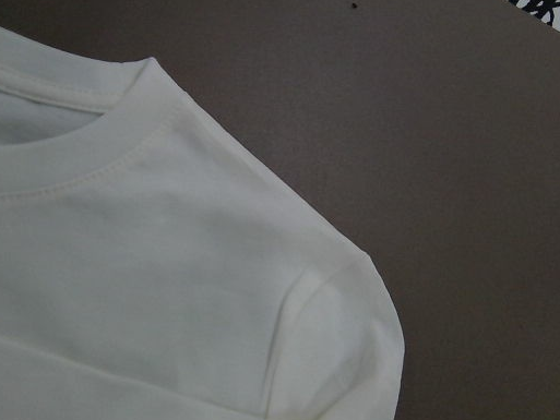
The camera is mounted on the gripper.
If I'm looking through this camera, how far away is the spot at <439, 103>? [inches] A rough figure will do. It's 12in away.
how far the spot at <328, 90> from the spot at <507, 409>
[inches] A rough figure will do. 8in or so.
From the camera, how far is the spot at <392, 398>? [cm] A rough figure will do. Depth: 23cm.
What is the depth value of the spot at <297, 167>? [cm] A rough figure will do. The camera is 26cm from the spot at <297, 167>.
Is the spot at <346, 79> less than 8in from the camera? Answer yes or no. no
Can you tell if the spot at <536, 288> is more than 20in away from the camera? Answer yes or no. no
